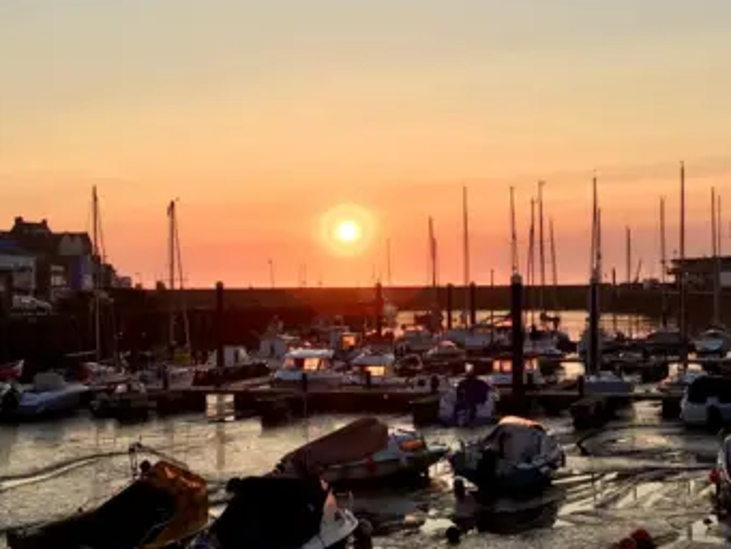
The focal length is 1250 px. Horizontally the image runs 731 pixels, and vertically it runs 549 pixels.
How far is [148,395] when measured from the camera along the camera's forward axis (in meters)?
57.8

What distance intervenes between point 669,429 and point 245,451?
639 inches

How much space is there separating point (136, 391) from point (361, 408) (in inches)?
409

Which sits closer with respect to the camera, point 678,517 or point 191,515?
point 191,515

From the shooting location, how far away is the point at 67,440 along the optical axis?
47.8m

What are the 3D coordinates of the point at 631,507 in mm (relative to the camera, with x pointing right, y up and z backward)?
(6608, -5787, -31183)

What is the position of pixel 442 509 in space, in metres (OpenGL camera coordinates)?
(1.96, -5.96, -31.81)

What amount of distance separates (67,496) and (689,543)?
17015mm

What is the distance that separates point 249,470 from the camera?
3930cm

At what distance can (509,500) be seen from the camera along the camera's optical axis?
32472 mm

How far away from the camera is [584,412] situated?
49.2 m

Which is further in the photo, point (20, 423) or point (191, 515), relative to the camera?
point (20, 423)

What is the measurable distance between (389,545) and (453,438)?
20359 mm

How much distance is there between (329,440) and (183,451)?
11940mm

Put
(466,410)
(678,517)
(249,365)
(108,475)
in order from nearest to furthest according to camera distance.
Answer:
(678,517), (108,475), (466,410), (249,365)

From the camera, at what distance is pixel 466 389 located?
50.8m

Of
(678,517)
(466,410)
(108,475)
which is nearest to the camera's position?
(678,517)

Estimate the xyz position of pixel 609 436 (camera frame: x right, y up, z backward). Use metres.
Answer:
(9.04, -6.00, -46.42)

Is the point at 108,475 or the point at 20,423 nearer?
the point at 108,475

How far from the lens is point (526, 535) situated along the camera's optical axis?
27.9 m

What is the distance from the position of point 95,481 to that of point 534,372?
3140cm

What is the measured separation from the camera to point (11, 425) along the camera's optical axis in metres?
53.1

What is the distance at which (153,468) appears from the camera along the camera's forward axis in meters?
26.6
